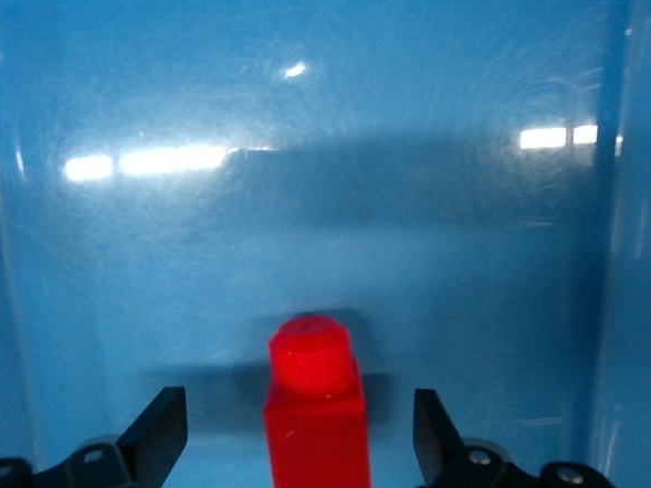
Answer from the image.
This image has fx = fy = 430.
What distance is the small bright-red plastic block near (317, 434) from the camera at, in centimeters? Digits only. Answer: 12.8
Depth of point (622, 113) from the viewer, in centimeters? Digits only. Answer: 14.3
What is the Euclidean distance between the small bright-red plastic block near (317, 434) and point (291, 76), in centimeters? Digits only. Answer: 11.4
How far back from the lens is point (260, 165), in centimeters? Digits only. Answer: 14.6
